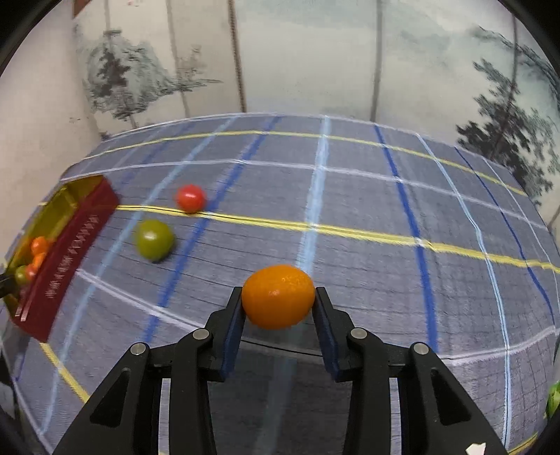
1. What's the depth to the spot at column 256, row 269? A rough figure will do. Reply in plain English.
From the lens, the spot at column 256, row 269 is about 17 cm away.
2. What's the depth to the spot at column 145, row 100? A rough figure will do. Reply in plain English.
From the lens, the spot at column 145, row 100 is about 94 cm away.
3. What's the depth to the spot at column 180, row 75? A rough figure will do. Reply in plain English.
From the lens, the spot at column 180, row 75 is about 80 cm away.
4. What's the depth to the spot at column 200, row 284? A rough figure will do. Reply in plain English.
From the lens, the spot at column 200, row 284 is about 16 cm away.
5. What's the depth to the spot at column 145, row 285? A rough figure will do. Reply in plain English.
From the lens, the spot at column 145, row 285 is about 16 cm away.
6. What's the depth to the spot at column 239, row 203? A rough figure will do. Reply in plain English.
From the lens, the spot at column 239, row 203 is about 22 cm away.
